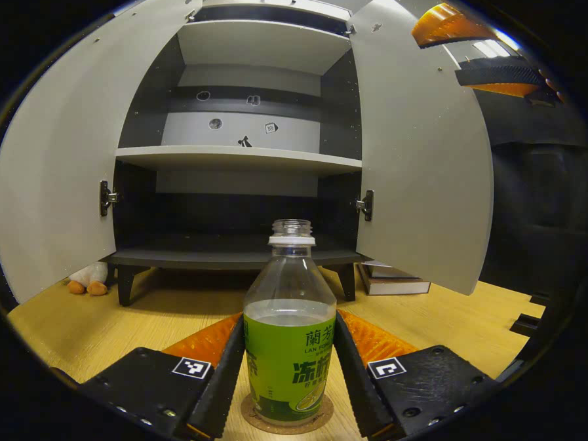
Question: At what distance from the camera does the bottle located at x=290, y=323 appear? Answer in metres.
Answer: 0.097

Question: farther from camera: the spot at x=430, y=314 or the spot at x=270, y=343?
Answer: spot at x=430, y=314

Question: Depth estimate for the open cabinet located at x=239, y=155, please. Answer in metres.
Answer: 0.314

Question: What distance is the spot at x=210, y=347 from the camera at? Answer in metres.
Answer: 0.086

